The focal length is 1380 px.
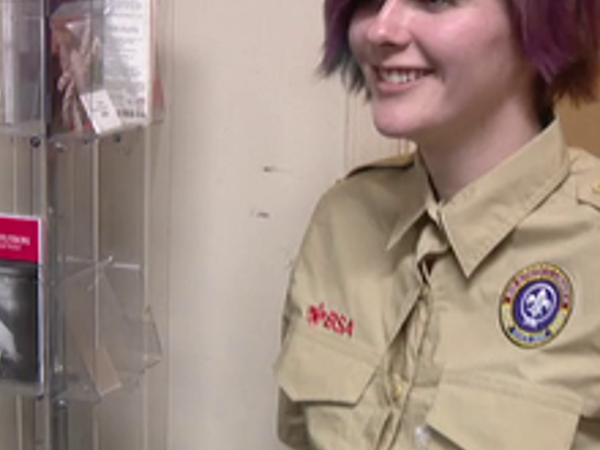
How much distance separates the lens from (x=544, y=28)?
1227 millimetres

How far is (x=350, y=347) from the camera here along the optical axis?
1.33 meters

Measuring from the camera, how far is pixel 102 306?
154 centimetres

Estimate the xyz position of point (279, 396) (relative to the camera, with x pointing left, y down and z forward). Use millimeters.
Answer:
(23, 194, 1552)

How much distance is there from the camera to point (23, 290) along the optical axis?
4.75 feet

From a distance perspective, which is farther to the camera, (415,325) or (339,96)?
(339,96)

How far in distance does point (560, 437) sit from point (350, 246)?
33 cm

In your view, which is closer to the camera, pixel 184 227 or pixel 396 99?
pixel 396 99

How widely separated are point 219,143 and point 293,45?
15cm

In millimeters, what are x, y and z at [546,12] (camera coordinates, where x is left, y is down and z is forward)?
(-218, -187, 1229)

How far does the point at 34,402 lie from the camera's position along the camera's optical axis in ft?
5.14

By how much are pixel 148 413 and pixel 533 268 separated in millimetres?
632

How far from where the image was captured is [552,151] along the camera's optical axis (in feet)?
4.12

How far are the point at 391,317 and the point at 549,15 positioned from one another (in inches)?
12.5

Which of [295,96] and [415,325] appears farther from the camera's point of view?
[295,96]

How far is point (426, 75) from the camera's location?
4.06 feet

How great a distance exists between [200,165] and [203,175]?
0.04 feet

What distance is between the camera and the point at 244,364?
1696 millimetres

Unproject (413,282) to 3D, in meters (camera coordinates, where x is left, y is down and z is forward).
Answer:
(-0.11, 0.05, 1.30)

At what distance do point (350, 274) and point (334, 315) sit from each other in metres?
0.04

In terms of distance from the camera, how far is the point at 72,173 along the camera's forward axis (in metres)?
1.49
